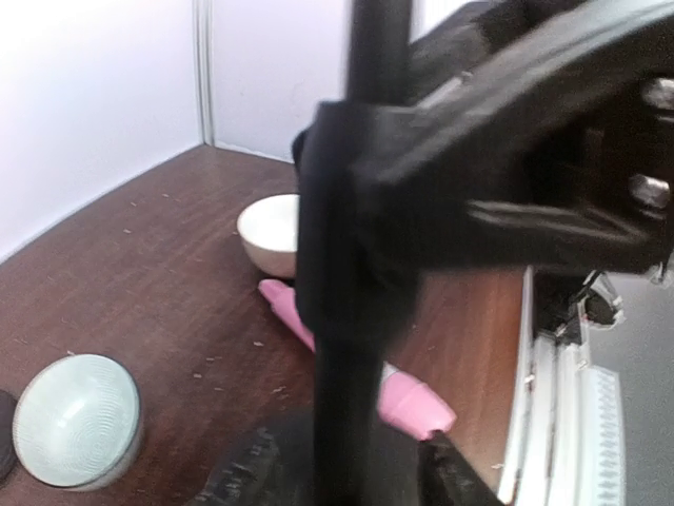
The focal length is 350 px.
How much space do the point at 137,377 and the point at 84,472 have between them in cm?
11.1

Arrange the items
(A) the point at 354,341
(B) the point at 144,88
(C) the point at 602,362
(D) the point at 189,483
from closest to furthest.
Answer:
(A) the point at 354,341
(D) the point at 189,483
(C) the point at 602,362
(B) the point at 144,88

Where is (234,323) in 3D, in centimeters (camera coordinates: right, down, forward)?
(-11.4, 6.0, 34.7)

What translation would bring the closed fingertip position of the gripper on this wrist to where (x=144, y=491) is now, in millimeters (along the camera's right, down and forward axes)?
(-153, 119, 108)

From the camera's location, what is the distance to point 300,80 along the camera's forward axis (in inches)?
25.06

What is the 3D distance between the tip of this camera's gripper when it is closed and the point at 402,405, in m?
0.166

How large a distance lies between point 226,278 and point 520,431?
34.8cm

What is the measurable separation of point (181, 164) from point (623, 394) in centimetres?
80.9

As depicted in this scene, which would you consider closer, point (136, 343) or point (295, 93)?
point (136, 343)

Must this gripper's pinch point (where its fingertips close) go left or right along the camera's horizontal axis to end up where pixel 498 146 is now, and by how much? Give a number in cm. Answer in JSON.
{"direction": "right", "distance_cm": 2.0}

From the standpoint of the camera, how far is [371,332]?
0.065m

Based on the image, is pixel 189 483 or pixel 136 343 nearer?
pixel 189 483

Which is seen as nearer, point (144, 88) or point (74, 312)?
point (74, 312)

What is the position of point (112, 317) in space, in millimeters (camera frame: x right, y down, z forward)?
(-257, 59, 330)

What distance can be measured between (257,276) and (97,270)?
0.223m

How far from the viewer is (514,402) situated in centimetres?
29.1

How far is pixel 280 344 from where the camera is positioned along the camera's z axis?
0.331 m

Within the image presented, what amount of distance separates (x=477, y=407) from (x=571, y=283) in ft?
0.731

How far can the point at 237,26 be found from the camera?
0.615 meters

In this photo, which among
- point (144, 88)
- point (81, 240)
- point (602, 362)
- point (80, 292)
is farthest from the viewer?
point (144, 88)

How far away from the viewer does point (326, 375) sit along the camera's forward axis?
7.5 centimetres

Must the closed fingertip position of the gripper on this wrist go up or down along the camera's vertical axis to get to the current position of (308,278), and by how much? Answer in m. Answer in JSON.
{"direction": "up", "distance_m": 0.050}

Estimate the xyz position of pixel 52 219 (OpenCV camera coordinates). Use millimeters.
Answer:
(-515, -77, 472)

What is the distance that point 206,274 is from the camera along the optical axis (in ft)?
1.312

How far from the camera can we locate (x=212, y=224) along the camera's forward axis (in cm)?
48.5

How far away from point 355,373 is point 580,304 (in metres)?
0.441

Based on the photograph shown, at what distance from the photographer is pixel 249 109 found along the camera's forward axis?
718mm
